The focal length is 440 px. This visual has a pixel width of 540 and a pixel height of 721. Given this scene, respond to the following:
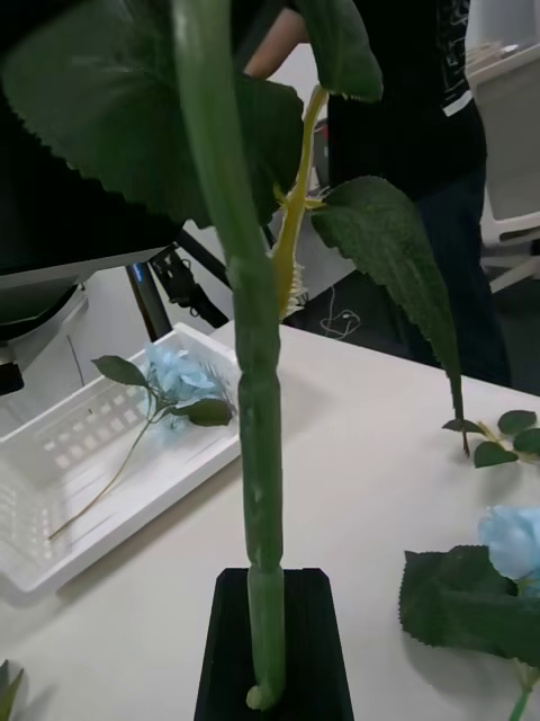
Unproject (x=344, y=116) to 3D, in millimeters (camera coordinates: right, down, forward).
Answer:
(163, -495, 885)

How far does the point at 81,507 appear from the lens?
2.037 feet

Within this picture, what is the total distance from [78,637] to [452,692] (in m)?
0.356

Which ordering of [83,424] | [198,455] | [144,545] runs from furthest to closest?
[83,424] > [198,455] > [144,545]

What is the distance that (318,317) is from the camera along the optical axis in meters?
2.451

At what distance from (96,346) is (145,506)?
5.672 ft

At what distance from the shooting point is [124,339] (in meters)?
2.144

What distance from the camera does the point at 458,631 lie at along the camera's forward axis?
0.944 ft

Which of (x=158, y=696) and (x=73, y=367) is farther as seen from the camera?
(x=73, y=367)

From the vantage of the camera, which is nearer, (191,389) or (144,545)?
(144,545)

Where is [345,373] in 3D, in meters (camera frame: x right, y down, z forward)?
(0.119, 0.017, 0.644)

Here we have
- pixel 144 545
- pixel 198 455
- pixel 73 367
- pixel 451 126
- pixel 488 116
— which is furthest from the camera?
pixel 73 367

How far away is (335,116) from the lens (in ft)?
2.980

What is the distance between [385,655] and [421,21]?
0.919m

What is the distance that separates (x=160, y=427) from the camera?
0.717 metres

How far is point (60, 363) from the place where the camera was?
2.016 m

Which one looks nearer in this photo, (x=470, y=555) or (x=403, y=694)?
(x=403, y=694)

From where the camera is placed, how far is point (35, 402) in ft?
6.559

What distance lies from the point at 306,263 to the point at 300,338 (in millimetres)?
1784

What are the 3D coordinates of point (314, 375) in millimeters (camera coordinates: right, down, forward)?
(76, 21, 672)

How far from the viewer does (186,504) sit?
54.6 centimetres

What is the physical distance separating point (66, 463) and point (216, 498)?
0.305 metres

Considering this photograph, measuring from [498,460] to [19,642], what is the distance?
1.708 feet
